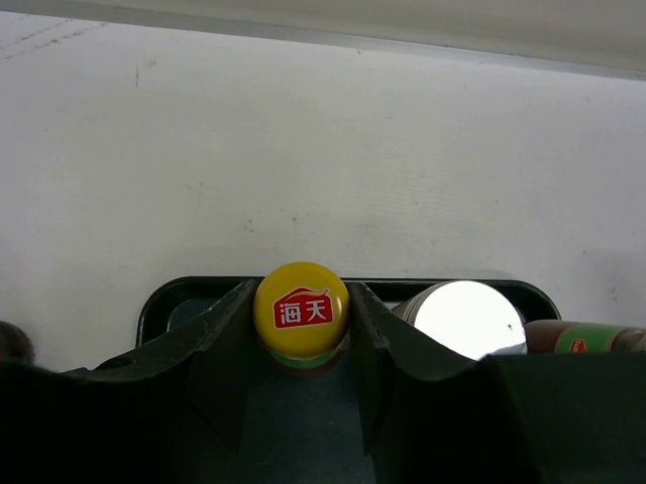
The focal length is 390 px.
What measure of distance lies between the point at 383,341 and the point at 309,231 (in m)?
0.273

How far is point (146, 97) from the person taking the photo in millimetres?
386

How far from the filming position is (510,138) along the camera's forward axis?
39.8 cm

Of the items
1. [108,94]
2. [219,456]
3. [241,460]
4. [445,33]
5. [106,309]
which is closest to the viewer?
[219,456]

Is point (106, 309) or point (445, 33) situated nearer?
point (106, 309)

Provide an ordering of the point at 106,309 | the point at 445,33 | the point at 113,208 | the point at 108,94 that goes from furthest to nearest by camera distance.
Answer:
the point at 445,33, the point at 108,94, the point at 113,208, the point at 106,309

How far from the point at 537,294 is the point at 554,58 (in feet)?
0.922

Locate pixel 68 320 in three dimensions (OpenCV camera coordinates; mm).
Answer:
(-206, 60, 324)

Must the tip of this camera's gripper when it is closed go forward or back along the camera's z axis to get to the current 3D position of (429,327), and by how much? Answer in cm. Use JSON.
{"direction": "forward", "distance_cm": 4.1}

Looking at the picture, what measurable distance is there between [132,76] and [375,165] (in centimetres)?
25.9

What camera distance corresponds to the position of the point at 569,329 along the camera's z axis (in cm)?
21.6

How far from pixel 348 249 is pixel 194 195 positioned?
150 millimetres

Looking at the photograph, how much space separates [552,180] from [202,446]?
418mm

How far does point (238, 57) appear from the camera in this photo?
405mm

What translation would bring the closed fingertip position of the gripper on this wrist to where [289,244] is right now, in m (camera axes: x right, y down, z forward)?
(-0.019, -0.019, 0.203)

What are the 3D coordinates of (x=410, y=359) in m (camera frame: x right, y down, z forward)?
(0.018, 0.021, 0.075)

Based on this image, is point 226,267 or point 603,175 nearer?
point 226,267

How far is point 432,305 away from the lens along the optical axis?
19.3cm

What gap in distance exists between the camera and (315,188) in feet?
1.212

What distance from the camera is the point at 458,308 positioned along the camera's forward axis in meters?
0.194

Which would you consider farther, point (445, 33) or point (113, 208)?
point (445, 33)

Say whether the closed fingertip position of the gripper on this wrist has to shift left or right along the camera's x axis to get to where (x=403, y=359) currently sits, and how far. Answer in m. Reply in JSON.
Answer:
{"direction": "right", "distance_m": 0.022}

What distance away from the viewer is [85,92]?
383mm

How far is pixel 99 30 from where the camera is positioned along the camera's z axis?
40.4 cm

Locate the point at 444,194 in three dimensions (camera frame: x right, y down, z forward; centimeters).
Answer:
(12.4, -5.1, 37.6)

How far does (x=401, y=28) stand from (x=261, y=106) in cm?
18.3

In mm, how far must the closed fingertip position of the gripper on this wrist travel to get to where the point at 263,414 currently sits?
205
